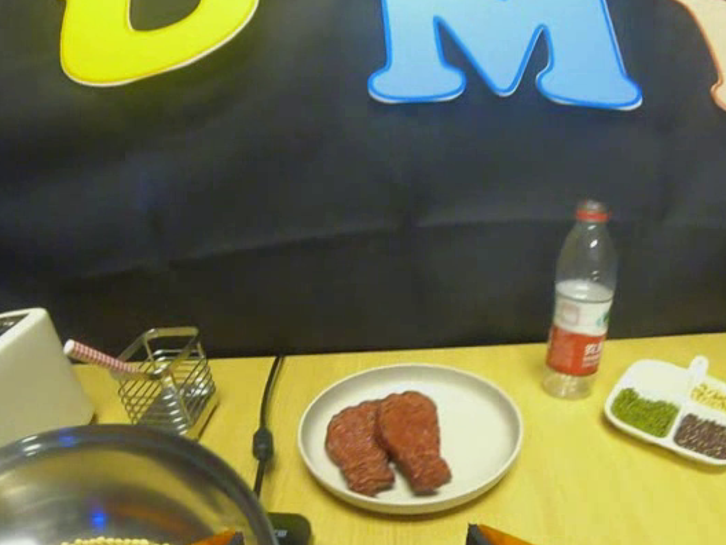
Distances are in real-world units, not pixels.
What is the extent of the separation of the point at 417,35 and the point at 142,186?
0.399 metres

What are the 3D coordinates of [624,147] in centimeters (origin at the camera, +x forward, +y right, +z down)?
(46.9, 32.6, -19.7)

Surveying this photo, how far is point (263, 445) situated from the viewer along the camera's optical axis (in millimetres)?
343

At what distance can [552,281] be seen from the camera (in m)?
0.527

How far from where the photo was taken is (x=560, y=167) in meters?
0.488

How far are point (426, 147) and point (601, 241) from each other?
0.227 meters

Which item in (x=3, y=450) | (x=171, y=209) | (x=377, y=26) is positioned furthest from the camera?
(x=171, y=209)

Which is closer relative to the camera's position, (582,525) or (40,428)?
(582,525)

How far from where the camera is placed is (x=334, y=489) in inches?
11.60

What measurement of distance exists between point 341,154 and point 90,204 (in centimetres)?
34.9

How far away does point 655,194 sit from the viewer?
47.8 centimetres

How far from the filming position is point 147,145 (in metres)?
0.498

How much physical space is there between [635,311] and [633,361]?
87 mm

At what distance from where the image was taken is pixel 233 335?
0.572m

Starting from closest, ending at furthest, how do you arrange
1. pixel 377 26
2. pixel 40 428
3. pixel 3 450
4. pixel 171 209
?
pixel 3 450, pixel 40 428, pixel 377 26, pixel 171 209

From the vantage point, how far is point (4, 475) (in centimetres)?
19.7

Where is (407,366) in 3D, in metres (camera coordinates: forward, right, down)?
(0.456, 0.048, 0.112)

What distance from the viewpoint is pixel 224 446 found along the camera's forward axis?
372mm

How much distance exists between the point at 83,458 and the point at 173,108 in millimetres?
461

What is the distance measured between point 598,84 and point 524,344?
0.406m

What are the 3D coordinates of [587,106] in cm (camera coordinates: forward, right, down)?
(46.2, 27.3, -24.8)
